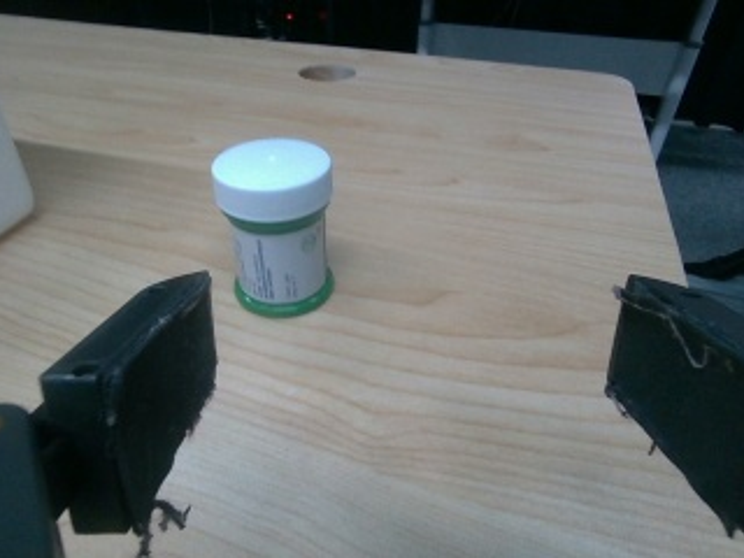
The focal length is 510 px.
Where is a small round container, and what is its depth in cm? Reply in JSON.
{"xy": [270, 173], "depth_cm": 16.4}
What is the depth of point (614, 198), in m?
0.264
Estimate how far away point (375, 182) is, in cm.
27.5
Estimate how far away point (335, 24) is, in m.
1.541
